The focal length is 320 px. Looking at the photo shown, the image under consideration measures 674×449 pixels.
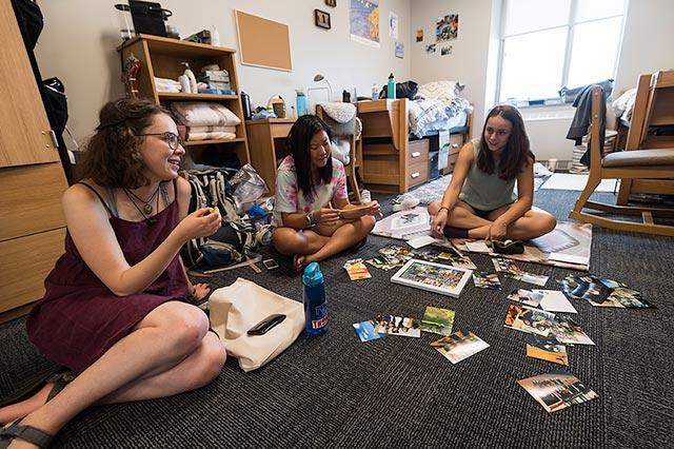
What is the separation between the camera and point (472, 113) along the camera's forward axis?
451 centimetres

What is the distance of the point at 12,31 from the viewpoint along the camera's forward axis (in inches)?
46.4

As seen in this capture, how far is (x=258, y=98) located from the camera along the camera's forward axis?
2.75m

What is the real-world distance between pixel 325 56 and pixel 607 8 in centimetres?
349

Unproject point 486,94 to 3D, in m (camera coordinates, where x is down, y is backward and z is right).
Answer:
(-1.81, -4.39, 2.07)

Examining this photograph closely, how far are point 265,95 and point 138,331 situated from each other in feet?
8.11

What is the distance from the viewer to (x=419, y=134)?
315 cm

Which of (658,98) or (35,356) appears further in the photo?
(658,98)

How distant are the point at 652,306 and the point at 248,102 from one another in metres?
2.50

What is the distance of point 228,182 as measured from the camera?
201 cm

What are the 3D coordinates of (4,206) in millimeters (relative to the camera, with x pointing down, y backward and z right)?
(-71, -1216, -1281)

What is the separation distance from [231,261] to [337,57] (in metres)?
2.75

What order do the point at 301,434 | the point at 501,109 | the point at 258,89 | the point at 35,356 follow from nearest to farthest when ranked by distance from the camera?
1. the point at 301,434
2. the point at 35,356
3. the point at 501,109
4. the point at 258,89

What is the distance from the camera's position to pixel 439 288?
128 centimetres

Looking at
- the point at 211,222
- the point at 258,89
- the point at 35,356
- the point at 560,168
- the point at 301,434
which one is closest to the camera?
the point at 301,434

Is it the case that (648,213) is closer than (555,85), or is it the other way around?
(648,213)

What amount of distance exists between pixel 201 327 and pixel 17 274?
1.03 metres

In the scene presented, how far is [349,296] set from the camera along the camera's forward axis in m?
1.29

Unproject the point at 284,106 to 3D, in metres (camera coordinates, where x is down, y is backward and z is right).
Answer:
(-1.03, -2.77, -0.46)

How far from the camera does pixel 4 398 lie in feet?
2.82

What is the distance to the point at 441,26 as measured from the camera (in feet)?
14.5

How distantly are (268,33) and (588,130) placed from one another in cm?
347
